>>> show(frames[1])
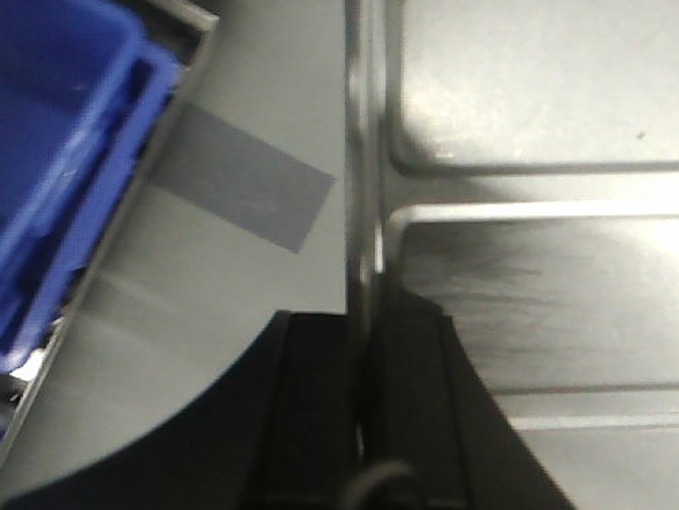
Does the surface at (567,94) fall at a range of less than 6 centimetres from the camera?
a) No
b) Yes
a)
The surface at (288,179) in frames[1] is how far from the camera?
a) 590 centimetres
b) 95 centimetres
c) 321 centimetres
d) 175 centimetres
b)
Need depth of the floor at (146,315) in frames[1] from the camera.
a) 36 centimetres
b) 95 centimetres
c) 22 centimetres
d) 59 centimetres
b)
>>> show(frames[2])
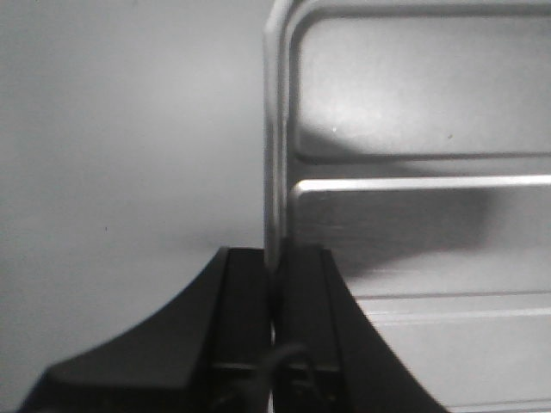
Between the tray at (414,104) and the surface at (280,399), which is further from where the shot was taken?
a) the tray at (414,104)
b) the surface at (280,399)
a)
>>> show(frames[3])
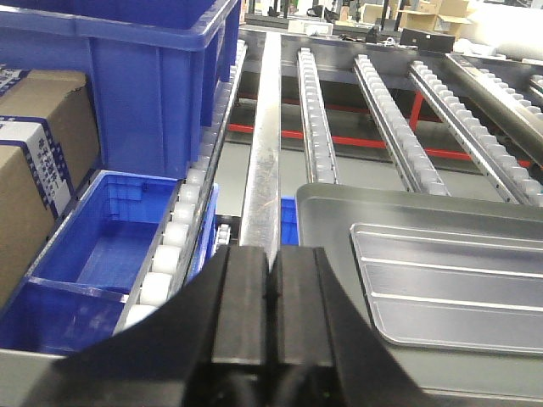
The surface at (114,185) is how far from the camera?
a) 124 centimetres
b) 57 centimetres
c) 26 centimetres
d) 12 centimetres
a)
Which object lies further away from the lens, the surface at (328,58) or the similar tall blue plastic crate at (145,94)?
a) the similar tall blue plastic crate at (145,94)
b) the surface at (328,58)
b)
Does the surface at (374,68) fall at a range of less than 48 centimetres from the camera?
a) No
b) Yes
a)
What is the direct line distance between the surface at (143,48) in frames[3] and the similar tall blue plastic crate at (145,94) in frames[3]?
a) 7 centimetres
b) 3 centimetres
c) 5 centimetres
c)
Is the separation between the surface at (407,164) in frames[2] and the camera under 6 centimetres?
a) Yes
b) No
b)
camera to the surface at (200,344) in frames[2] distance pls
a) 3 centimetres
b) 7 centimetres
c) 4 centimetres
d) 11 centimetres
b)
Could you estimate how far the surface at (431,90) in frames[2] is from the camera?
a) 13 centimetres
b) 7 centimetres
a)
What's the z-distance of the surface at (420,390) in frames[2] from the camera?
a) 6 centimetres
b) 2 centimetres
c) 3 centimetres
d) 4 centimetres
a)
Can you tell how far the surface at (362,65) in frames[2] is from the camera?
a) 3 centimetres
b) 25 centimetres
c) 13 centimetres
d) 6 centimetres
c)
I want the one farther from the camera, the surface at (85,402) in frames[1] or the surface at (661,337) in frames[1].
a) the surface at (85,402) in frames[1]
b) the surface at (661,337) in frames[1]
a)
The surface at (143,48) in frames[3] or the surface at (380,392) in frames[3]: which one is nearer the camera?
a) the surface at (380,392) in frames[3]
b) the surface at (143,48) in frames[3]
a)
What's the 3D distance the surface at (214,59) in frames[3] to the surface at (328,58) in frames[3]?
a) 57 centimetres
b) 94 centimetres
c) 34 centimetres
a)
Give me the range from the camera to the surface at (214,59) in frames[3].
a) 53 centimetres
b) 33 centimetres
a)
